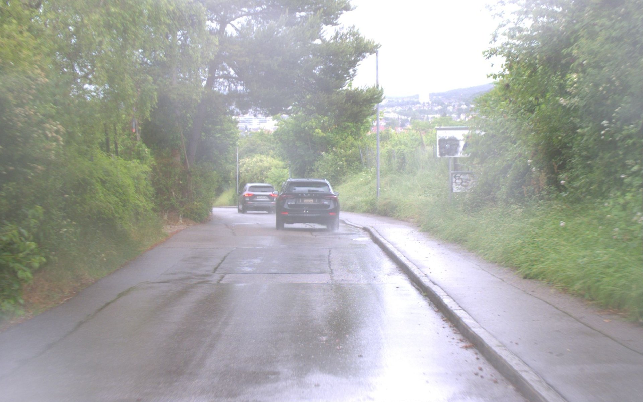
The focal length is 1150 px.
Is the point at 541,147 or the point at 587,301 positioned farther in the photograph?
the point at 541,147

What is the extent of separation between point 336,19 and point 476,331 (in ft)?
93.5

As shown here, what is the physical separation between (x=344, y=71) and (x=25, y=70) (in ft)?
89.0

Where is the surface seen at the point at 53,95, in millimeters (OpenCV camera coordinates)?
(-2825, -1064, 12185)

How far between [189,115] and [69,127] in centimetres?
2442

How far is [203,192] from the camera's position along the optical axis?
36.9 m

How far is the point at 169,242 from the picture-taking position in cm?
2520

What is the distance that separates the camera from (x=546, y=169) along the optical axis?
21.4 m

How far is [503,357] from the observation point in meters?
9.22

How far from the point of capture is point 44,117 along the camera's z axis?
1249 centimetres

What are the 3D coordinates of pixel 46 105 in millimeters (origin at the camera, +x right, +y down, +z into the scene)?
(-2941, -983, 12375)

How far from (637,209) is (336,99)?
2525 centimetres

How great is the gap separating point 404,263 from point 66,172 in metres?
7.24

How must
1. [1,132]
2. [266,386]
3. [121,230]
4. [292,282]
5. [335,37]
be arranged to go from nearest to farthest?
1. [266,386]
2. [1,132]
3. [292,282]
4. [121,230]
5. [335,37]

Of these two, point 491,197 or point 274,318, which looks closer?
point 274,318

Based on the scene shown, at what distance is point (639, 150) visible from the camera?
15927 millimetres

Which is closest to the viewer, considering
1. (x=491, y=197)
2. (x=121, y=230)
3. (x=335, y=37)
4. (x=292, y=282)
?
(x=292, y=282)

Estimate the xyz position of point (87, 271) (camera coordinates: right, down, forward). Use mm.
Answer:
(-3271, 1053, 16206)

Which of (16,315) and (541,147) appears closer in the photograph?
(16,315)

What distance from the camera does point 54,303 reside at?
13971mm

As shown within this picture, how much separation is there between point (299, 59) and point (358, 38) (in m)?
3.23

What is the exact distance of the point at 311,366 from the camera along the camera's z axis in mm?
9360

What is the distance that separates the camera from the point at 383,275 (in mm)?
18172
